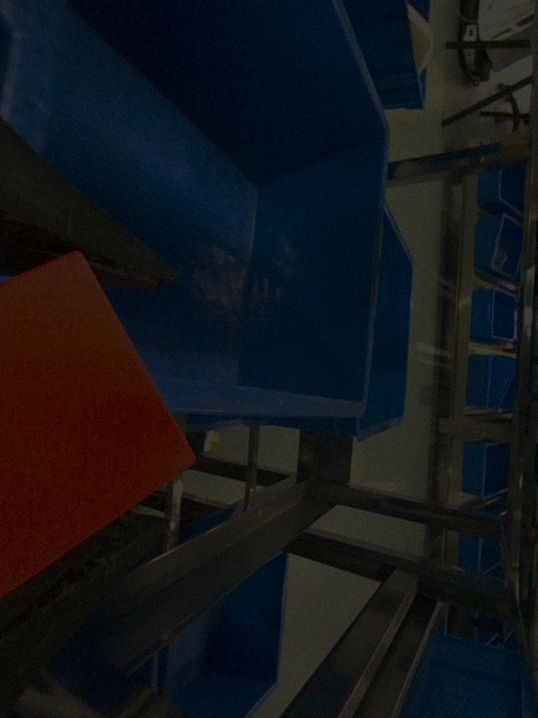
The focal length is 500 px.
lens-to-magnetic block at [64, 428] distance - 6.9 centimetres.
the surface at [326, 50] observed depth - 46.6 centimetres.
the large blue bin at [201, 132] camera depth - 54.5 centimetres.
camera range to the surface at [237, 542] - 73.8 centimetres.
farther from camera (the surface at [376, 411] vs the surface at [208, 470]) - The surface at [208, 470].
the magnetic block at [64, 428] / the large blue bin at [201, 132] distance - 54.2 centimetres.
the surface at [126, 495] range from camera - 7.2 centimetres.
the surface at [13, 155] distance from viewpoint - 6.1 centimetres.
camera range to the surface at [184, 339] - 54.1 centimetres.
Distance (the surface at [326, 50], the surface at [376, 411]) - 66.8 centimetres.
